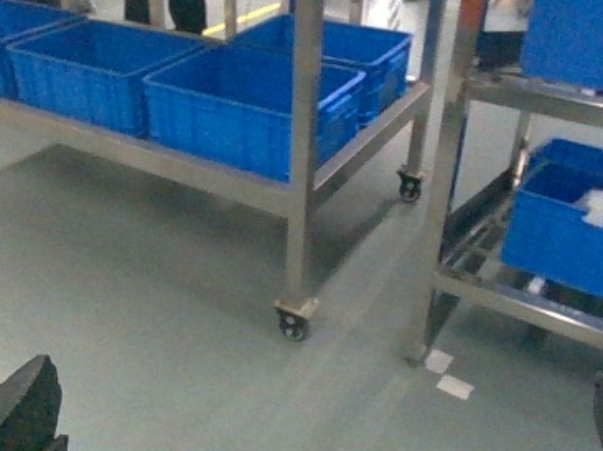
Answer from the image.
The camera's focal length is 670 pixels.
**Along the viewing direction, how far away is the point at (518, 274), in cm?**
154.8

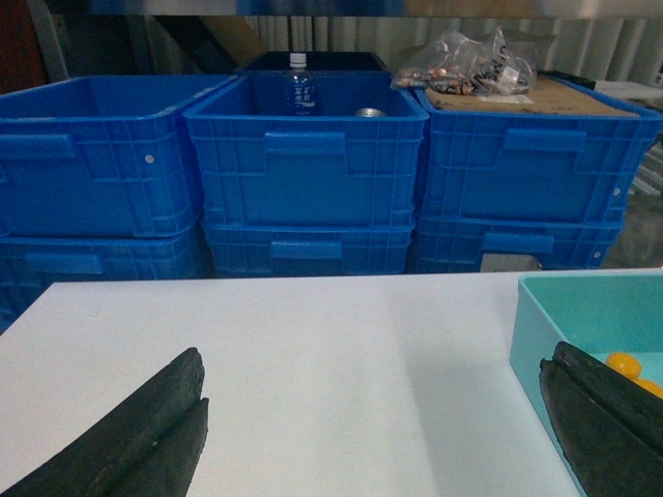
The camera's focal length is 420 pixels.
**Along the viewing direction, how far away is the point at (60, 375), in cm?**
43.4

